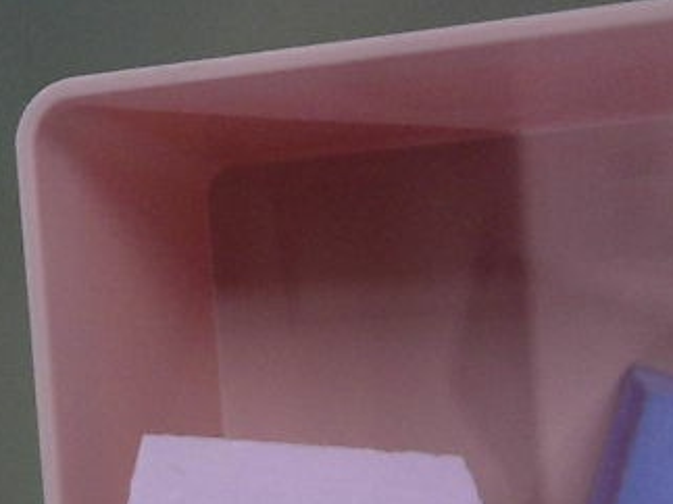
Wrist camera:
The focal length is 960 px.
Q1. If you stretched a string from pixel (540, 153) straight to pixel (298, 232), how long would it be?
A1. 7.4 cm.

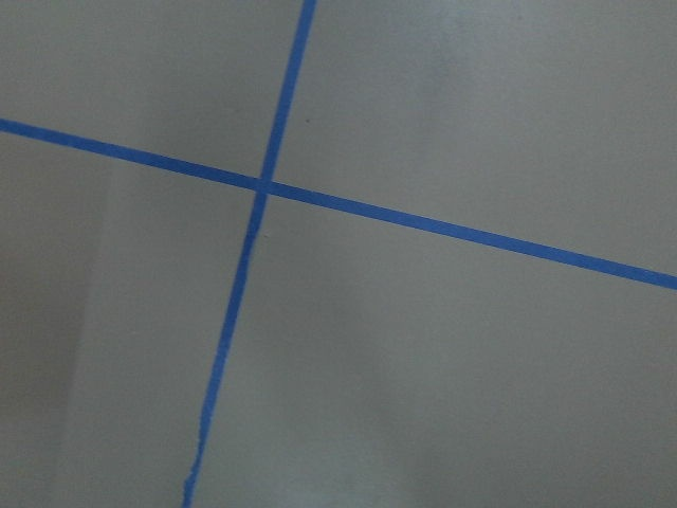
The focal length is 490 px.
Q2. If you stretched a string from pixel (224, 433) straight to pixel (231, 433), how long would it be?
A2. 0.5 cm.

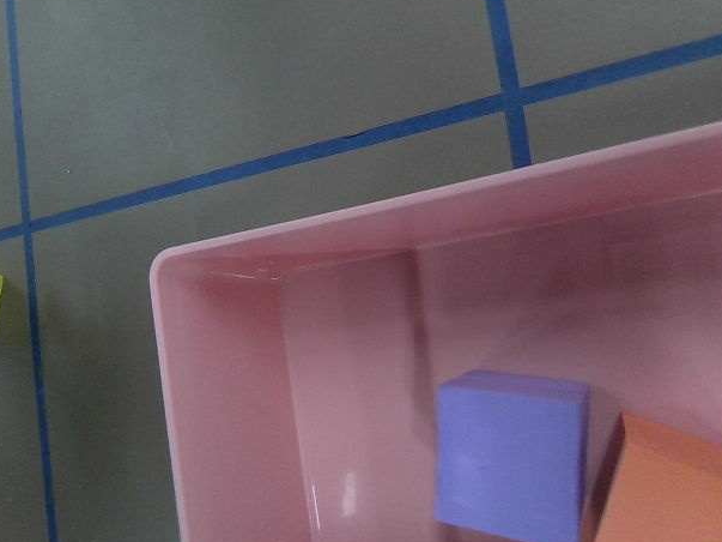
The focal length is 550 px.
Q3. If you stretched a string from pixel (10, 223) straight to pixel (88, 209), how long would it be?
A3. 9.6 cm.

